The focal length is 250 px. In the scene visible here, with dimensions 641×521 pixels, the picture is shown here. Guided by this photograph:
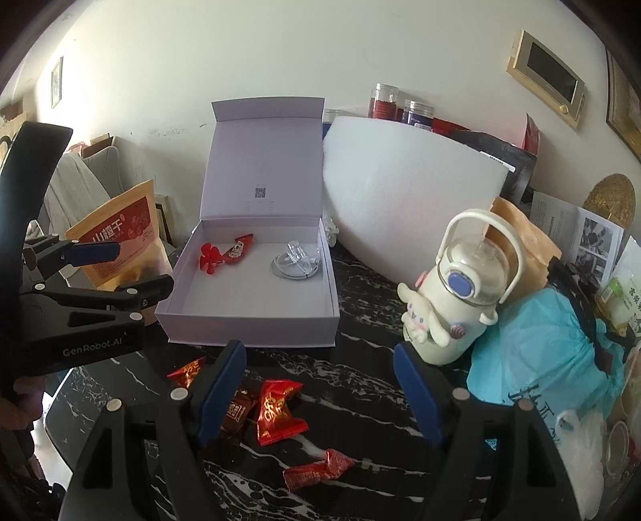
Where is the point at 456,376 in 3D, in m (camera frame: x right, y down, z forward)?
(0.184, 0.133, 0.274)

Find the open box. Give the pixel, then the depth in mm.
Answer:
[256, 309], 336 mm

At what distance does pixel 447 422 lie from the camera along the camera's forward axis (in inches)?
2.50

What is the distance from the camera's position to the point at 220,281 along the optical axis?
0.368 m

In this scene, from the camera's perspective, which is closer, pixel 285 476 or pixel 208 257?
pixel 285 476

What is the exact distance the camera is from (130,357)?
0.249 metres

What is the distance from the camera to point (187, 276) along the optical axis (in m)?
0.346

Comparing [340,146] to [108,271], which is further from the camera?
[340,146]

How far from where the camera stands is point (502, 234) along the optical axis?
0.233 metres

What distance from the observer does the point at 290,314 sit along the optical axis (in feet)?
1.095

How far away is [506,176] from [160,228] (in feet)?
3.740

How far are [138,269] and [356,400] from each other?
317 millimetres

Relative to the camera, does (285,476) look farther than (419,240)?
No

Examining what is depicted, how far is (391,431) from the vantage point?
0.736ft

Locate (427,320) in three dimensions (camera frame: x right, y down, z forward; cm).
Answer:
(11.2, 4.4, 23.4)

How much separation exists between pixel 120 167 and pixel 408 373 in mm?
1301

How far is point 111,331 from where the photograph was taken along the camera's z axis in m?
0.080

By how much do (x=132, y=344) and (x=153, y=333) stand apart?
0.242m
